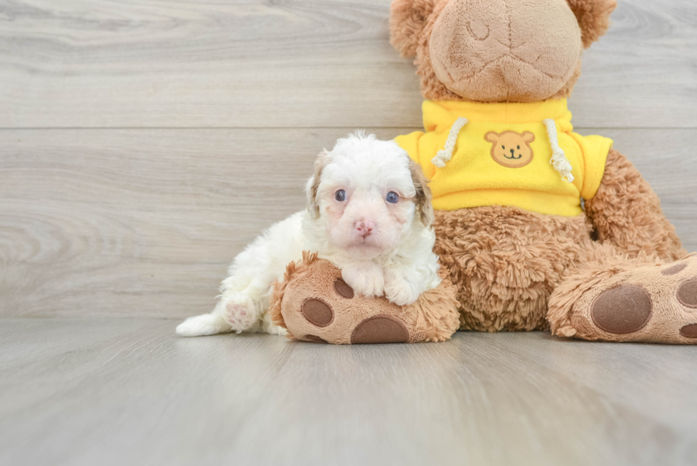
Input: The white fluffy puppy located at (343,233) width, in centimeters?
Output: 12.6
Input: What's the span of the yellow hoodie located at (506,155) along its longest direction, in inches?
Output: 7.8
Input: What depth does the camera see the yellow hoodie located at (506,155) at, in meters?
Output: 0.658
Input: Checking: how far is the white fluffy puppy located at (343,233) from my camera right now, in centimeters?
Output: 55.4
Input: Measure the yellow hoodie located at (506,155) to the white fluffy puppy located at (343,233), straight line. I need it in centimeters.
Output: 19.9
